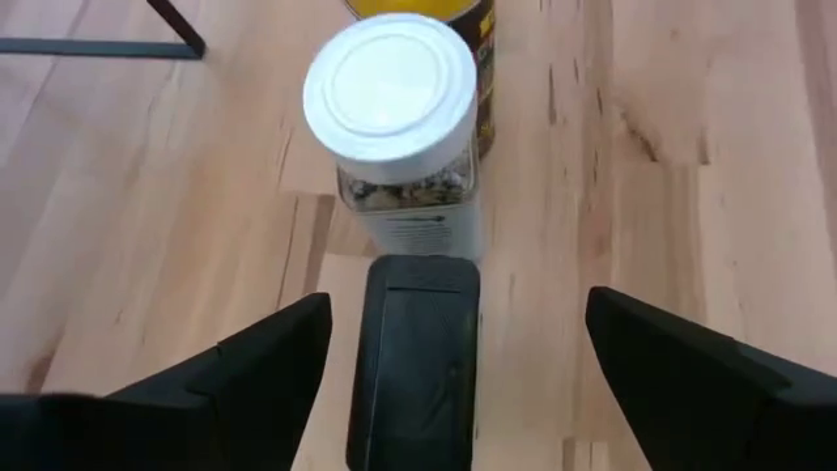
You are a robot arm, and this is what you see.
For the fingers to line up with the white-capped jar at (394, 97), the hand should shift 1.7cm left.
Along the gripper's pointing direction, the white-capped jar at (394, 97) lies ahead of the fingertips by 1.7cm.
